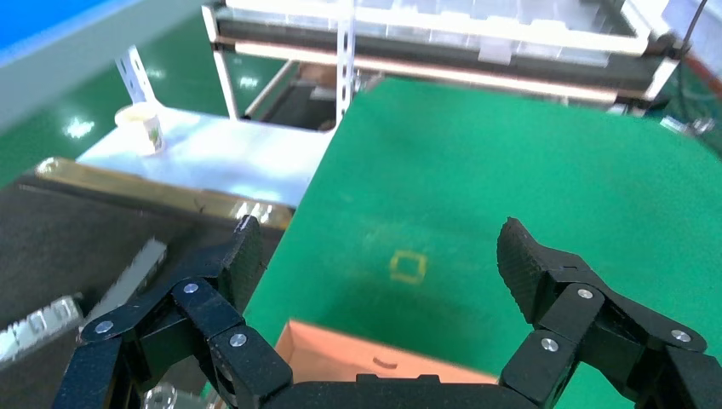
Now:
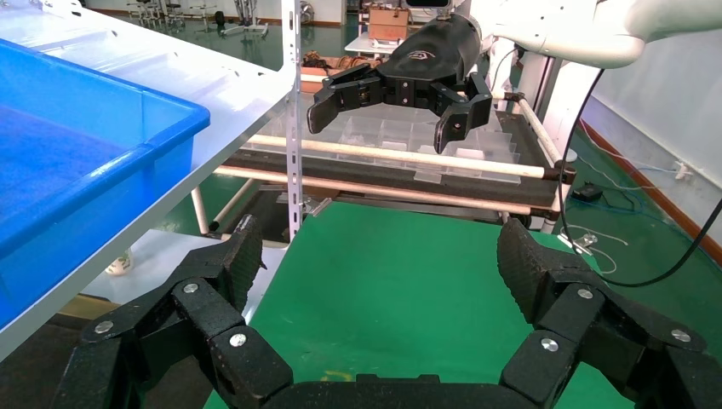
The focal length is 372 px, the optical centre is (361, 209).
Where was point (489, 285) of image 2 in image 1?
[580, 169]
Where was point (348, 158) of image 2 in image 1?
[400, 32]
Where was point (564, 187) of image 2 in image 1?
[670, 64]
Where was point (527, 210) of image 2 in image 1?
[612, 98]
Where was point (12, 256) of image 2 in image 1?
out of view
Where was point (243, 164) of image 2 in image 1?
[278, 39]
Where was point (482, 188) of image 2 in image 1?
[560, 69]
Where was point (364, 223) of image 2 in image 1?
[426, 100]
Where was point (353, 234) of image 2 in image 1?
[414, 111]
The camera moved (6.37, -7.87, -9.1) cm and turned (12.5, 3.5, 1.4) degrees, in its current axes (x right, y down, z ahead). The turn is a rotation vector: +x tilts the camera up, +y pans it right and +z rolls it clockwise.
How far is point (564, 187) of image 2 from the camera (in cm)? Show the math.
In image 1: (670, 64)
Lens distortion: small
Without the rotation = (670, 64) rotated by (-12.5, -3.5, -1.4) degrees = (615, 149)
Shift in x = 615 - 564 = 51 px
Pixels from centre = 615 - 361 = 254 px
Depth = (focal length × move right - pixels from centre × move ahead) / shift = (372 × 6.37 - 254 × (-9.1)) / 51 = (2369.64 - (-2311.4)) / 51 = 4681.04 / 51 = 91.8 cm
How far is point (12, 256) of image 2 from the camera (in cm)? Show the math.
In image 1: out of view, so can't triangulate
Depth ≈ 20.5 cm
